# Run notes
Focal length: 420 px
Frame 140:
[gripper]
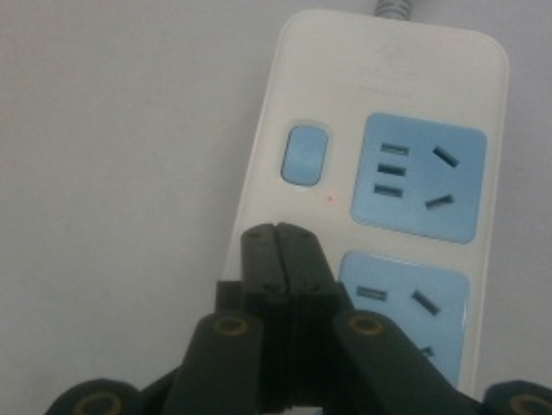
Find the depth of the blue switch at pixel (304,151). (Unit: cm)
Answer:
approximately 12.1 cm
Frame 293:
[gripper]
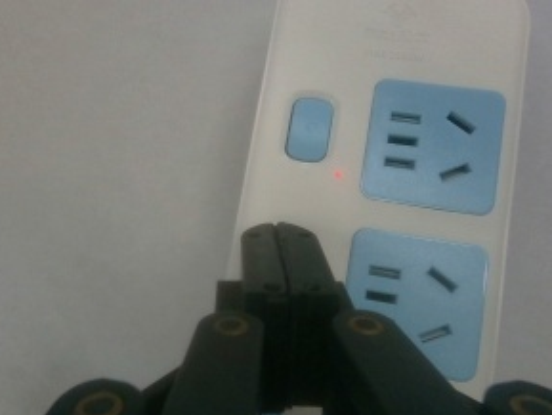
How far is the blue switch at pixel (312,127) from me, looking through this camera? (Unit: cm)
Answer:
approximately 11.4 cm
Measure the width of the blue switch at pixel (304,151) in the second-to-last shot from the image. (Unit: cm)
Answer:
approximately 1.2 cm
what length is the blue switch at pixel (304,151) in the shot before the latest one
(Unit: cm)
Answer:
approximately 1.8 cm
